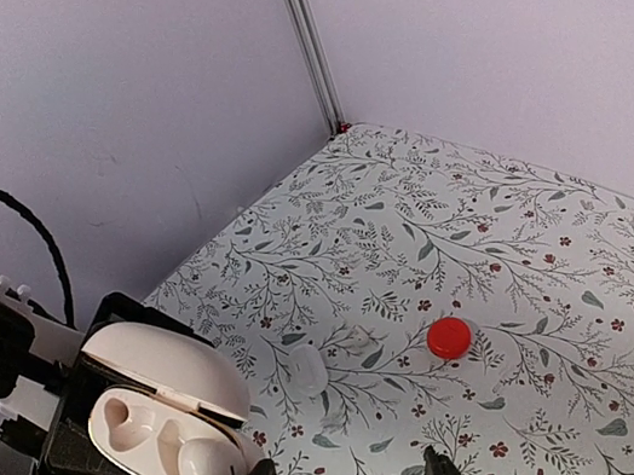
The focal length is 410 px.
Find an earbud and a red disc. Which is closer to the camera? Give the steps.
Earbud: at (212, 465), depth ≈ 7.9 cm
Red disc: at (450, 332), depth ≈ 43.7 cm
Depths: 7.9 < 43.7
Closer to the camera: earbud
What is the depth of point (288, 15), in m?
0.702
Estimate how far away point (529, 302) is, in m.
0.453
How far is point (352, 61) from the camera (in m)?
0.730
